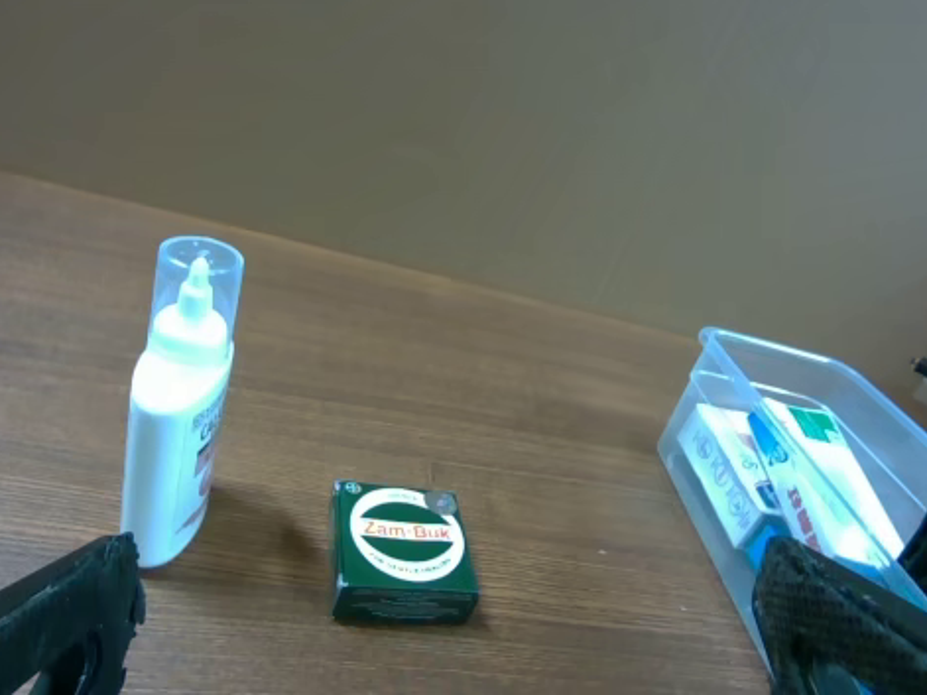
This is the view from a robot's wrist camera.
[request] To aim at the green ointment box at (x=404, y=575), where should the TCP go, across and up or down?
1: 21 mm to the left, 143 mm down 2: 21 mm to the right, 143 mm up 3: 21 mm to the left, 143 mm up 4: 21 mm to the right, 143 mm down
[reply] 1
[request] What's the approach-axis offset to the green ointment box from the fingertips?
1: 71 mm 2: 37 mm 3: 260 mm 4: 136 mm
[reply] 4
